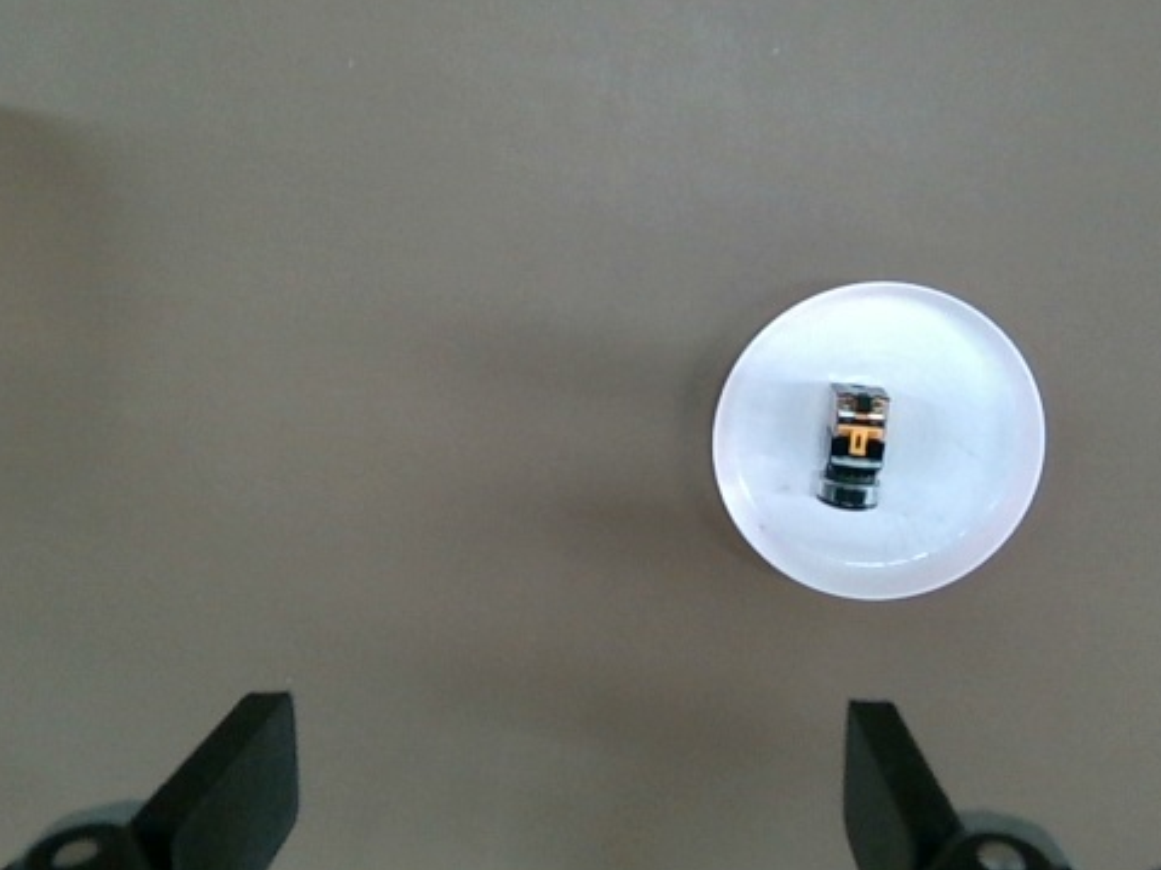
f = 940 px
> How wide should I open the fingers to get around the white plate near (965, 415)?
~18.5 cm
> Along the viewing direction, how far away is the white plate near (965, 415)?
~53.7 cm
